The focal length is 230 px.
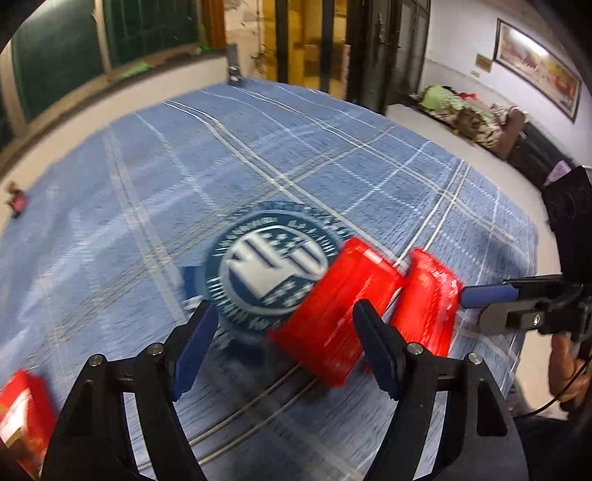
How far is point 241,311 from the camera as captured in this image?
16.5 centimetres

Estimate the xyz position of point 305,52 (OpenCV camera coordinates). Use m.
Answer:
(0.123, -1.165, 1.038)

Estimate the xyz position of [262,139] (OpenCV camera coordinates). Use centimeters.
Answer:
(-3.3, -14.6, 29.8)

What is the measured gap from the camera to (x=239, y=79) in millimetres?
506

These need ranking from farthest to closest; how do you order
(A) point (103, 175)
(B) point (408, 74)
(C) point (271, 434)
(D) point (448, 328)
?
(B) point (408, 74), (A) point (103, 175), (D) point (448, 328), (C) point (271, 434)

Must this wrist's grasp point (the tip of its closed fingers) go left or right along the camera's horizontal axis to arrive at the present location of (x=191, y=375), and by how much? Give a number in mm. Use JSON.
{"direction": "left", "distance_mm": 36}

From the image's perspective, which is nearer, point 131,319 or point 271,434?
point 271,434

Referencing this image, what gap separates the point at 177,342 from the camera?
7.5cm

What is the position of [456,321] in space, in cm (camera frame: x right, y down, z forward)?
(14.7, 6.8, 14.7)

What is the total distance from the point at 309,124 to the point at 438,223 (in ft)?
0.83

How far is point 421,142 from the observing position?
33.4cm

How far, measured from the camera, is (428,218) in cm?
22.2

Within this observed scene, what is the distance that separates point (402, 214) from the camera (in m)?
0.23

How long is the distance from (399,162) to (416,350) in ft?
0.99

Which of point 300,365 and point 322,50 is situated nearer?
point 300,365

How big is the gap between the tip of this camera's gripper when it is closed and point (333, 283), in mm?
49

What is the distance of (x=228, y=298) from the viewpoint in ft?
0.56

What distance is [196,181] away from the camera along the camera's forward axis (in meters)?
0.25

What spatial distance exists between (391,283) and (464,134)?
11.732 feet

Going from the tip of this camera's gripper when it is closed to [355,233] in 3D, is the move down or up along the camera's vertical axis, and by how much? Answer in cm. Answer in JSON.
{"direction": "up", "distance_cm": 4.4}

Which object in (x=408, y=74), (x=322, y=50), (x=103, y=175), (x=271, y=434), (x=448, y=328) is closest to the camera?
(x=271, y=434)

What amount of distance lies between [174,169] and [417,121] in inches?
124.91

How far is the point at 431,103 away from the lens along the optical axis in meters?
2.42

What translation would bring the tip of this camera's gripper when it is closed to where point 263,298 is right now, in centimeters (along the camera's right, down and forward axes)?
(-1.6, 0.8, 4.1)

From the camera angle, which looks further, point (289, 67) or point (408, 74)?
point (408, 74)

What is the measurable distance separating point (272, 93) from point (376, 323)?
0.50 metres

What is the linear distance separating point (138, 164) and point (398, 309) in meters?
0.34
